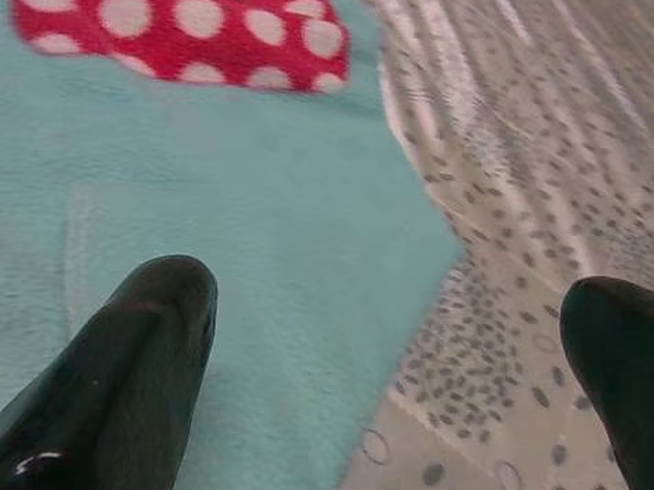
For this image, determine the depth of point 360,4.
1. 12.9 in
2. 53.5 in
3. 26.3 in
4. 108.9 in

1. 12.9 in

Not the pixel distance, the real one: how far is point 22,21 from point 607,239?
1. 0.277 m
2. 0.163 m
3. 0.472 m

1. 0.277 m

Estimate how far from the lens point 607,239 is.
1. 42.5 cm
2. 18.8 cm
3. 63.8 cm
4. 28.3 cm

4. 28.3 cm

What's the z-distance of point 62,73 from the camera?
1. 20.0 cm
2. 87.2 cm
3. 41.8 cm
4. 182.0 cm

1. 20.0 cm

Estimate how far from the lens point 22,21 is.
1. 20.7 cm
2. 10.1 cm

1. 20.7 cm

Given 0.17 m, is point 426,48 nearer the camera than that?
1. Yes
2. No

2. No

